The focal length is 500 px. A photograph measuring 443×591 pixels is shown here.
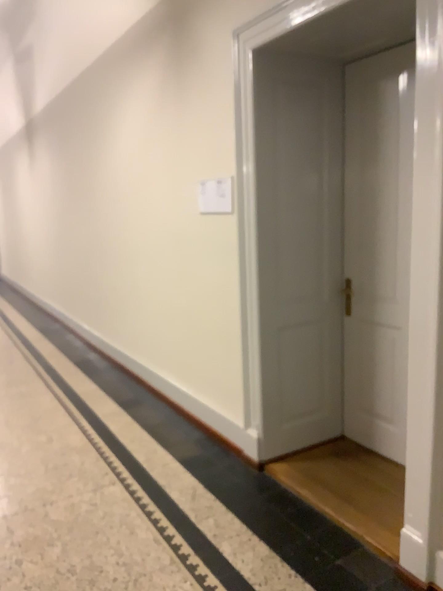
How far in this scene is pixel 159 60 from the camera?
364 cm

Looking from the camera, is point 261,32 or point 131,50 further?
point 131,50

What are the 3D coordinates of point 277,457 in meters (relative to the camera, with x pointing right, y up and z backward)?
(0.34, -1.02, -3.02)

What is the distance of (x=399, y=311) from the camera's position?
274 cm

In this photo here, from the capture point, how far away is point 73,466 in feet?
10.2

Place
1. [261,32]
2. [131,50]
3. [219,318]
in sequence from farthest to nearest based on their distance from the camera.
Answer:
[131,50], [219,318], [261,32]

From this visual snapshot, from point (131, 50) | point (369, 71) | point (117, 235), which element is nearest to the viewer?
point (369, 71)

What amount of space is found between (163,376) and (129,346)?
840mm

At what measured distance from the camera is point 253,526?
244 centimetres

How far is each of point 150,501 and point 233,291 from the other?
4.19 feet

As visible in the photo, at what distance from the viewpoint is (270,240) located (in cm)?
280

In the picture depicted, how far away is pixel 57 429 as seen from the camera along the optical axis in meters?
3.63

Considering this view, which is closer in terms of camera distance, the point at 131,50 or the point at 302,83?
the point at 302,83

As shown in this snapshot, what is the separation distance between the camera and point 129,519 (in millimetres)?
2545

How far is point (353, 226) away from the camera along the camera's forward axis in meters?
3.00

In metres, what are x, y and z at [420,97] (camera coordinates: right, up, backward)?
(0.71, 0.68, -1.77)

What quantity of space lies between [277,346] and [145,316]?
182cm

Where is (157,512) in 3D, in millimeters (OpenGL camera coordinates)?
(-330, -1158, -2590)

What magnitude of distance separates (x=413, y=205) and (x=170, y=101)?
90.4 inches

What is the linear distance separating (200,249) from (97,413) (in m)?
1.56

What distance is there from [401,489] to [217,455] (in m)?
1.11

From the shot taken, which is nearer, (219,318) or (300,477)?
(300,477)

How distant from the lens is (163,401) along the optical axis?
4.10 meters
